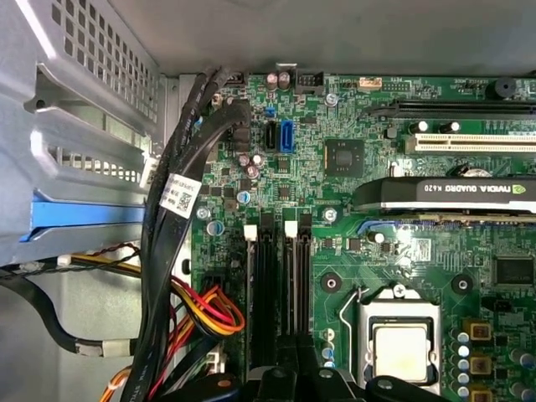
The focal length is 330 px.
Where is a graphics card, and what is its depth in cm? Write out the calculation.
Pixel: (444, 197)
Opposite edges: (444, 177), (444, 208)
Size in pixels = 208 - 177 = 31 px
Real size ~ 1.1 cm
Distance from the camera = focal length * real size / size in pixels = 330 * 1.1 / 31 = 11.7 cm
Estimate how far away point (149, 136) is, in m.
0.176
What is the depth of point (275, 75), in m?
0.181
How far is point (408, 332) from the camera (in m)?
0.181
